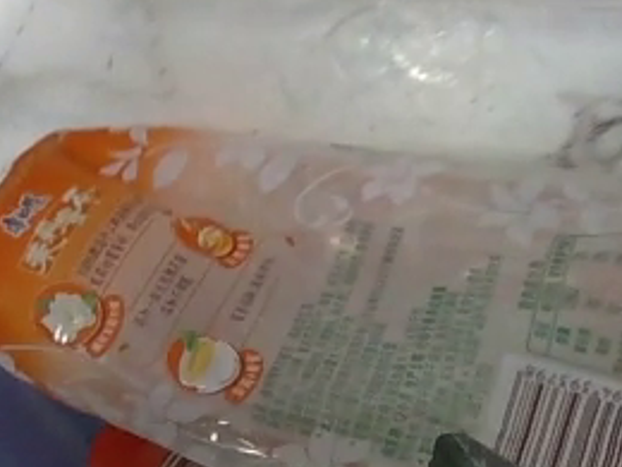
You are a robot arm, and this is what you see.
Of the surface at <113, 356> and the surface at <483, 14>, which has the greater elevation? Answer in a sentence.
It's the surface at <113, 356>.
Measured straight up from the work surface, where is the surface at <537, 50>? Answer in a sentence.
It's 0.0 inches up.
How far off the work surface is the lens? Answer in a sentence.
It's 7.5 inches up.
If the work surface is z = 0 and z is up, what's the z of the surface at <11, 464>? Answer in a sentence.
It's 2.0 inches up.
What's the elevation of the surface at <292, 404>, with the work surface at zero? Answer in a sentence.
It's 2.2 inches up.
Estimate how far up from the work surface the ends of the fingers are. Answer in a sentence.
The tips are 3.0 inches up.
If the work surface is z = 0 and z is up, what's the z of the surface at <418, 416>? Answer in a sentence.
It's 2.0 inches up.
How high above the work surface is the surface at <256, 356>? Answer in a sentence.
Its height is 2.1 inches.
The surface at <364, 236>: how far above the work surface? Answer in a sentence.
Its height is 1.1 inches.
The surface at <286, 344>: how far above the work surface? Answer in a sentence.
Its height is 1.9 inches.
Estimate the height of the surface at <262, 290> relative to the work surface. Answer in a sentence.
It's 1.7 inches up.
